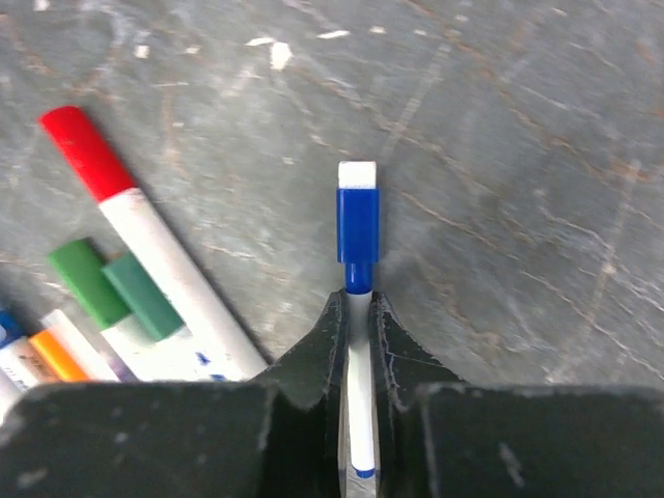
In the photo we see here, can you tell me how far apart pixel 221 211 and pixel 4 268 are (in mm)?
80

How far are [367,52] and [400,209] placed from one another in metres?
0.049

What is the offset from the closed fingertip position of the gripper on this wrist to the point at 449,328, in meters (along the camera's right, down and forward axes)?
(0.031, 0.010, 0.004)

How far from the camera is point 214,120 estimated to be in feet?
0.471

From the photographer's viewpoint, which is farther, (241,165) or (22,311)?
(22,311)

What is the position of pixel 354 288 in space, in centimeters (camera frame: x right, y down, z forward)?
(0.7, 1.2, 14.0)

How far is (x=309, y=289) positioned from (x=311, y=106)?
60mm

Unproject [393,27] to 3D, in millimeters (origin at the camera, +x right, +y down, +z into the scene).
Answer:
(19, -66, 132)

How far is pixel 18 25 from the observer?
0.466ft

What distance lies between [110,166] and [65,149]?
13 millimetres

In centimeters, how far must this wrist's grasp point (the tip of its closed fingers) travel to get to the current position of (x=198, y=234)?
5.9

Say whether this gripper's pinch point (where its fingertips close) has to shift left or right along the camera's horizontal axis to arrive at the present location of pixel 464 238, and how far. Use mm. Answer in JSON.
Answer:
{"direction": "right", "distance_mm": 34}

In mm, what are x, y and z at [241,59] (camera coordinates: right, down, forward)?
(-27, -57, 138)

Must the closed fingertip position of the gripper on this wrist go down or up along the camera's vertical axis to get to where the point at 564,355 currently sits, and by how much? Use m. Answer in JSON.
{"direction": "down", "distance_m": 0.020}

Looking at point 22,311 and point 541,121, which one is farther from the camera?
point 22,311

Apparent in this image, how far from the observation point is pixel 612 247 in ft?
0.465

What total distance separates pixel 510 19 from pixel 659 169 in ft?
0.220

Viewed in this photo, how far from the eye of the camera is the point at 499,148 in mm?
137

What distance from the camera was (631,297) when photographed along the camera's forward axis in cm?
14.5

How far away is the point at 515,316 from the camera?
15.0cm

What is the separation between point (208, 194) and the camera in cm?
14.9

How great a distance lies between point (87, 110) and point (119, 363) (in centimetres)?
8.6

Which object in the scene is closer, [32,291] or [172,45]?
[172,45]

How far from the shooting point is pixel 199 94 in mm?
142

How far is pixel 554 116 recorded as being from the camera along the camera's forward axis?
5.26 inches
